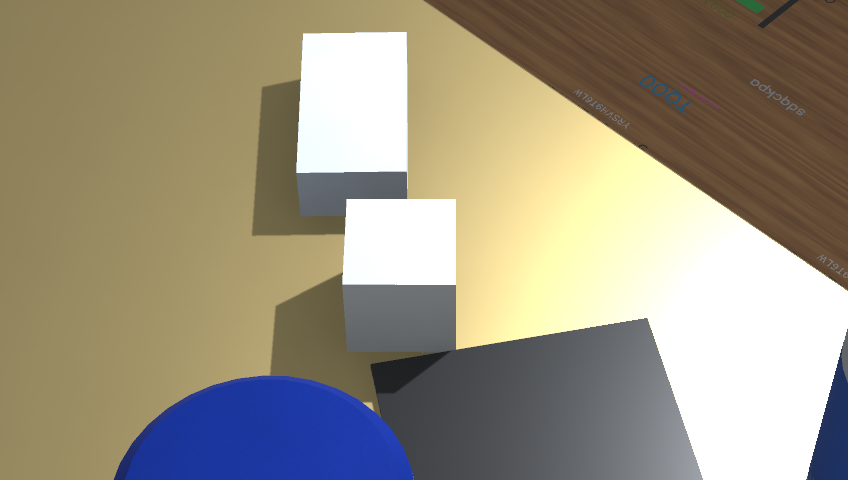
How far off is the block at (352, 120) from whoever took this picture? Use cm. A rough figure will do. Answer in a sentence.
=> The distance between the lens and the block at (352, 120) is 64 centimetres.
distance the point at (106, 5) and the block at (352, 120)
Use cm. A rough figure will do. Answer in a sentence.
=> The distance separating the point at (106, 5) and the block at (352, 120) is roughly 13 centimetres.
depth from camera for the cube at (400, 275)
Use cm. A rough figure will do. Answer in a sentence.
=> The distance between the camera and the cube at (400, 275) comes out to 58 centimetres.
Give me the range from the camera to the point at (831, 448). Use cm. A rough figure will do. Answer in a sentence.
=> From the lens, the point at (831, 448) is about 52 centimetres away.
